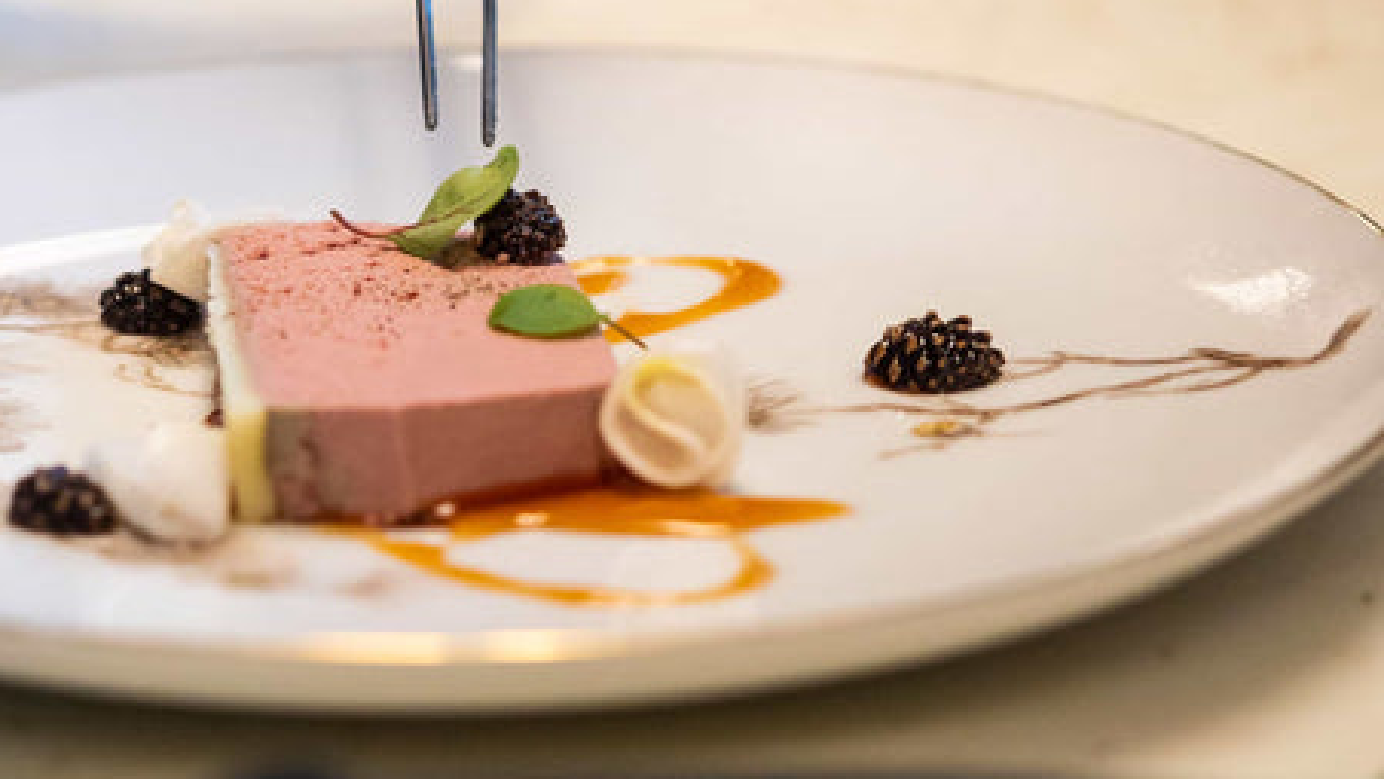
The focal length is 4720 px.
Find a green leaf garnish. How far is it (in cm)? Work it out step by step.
Pixel: (447, 206)
Edges: (352, 233), (517, 169)
Span in pixels = sqrt((517 - 352)^2 + (233 - 169)^2) = 177 px
Actual span ≈ 2.5 cm
Depth = focal length * actual span / span in pixels = 4720 * 2.5 / 177 = 66.7 cm
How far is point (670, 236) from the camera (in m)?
0.704
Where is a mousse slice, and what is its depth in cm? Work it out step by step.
Pixel: (389, 380)
Edges: (209, 334), (597, 432)
Span in pixels = sqrt((597 - 209)^2 + (432 - 334)^2) = 400 px
Actual span ≈ 5.2 cm
Depth = focal length * actual span / span in pixels = 4720 * 5.2 / 400 = 61.4 cm
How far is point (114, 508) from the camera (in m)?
0.598
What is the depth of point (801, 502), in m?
0.611
